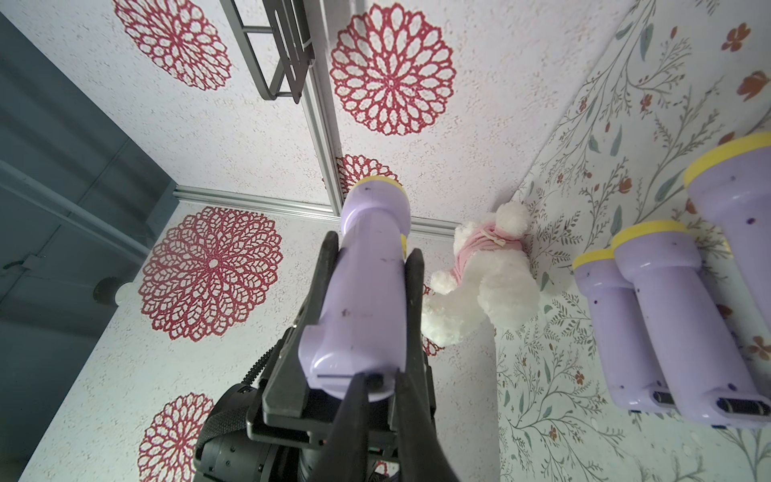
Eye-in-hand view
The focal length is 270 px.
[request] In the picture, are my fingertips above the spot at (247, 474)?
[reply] yes
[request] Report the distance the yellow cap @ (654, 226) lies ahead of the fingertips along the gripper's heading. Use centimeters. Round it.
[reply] 12
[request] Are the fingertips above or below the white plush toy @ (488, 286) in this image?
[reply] below
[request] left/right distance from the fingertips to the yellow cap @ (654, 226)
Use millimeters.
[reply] right: 201
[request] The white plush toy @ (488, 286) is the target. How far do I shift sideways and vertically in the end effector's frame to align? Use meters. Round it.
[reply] right: 0.14, down: 0.13
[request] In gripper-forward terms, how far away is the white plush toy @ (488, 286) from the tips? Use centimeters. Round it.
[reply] 23
